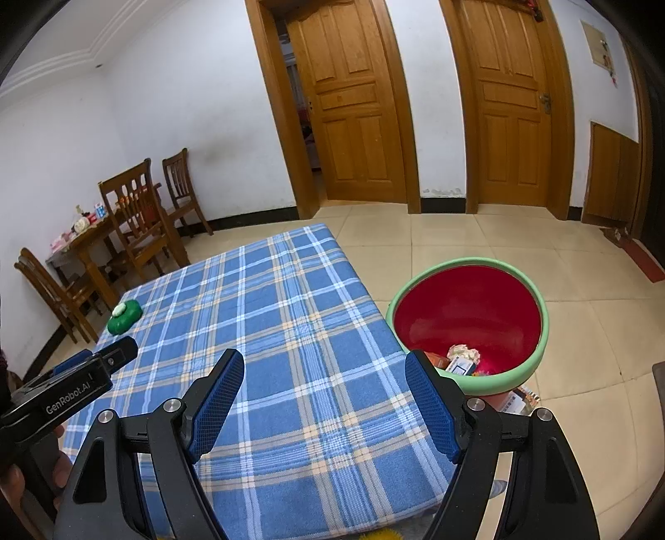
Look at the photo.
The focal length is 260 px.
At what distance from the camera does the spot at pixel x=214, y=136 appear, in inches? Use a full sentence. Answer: The spot at pixel x=214, y=136 lies at roughly 69.6 inches from the camera.
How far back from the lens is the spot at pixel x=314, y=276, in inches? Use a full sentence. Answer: The camera sees the spot at pixel x=314, y=276 at a depth of 16.1 inches.
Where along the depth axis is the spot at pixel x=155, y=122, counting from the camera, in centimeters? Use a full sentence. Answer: The range from the camera to the spot at pixel x=155, y=122 is 171.5 centimeters.
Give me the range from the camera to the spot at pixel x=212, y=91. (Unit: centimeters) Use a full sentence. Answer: The camera is separated from the spot at pixel x=212, y=91 by 149.4 centimeters.
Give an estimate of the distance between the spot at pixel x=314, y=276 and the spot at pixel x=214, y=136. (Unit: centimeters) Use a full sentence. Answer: Measured in 3D, the distance from the spot at pixel x=314, y=276 to the spot at pixel x=214, y=136 is 206.6 centimeters.
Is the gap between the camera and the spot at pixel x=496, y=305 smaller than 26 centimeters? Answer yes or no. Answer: no
